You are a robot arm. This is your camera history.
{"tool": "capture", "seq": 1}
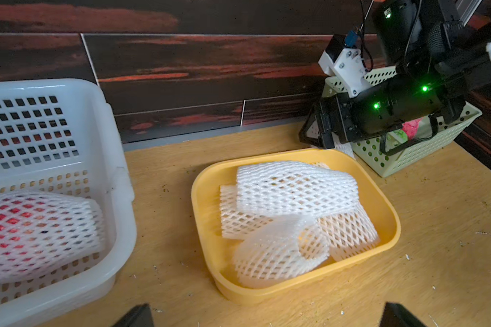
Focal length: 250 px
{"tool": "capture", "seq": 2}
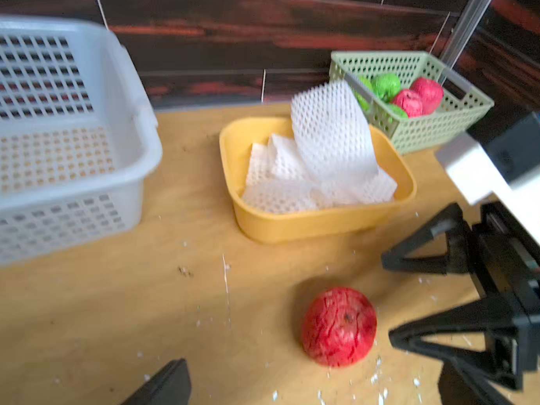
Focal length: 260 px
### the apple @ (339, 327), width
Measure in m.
0.066 metres.

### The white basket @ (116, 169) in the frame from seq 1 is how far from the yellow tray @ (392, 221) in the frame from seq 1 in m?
0.315 metres.

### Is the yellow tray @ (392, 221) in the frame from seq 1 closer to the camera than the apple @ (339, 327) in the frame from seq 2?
No.

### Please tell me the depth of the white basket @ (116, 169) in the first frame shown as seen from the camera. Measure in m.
0.228 metres.

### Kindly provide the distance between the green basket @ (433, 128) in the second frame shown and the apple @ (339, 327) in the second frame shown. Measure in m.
0.405 metres.

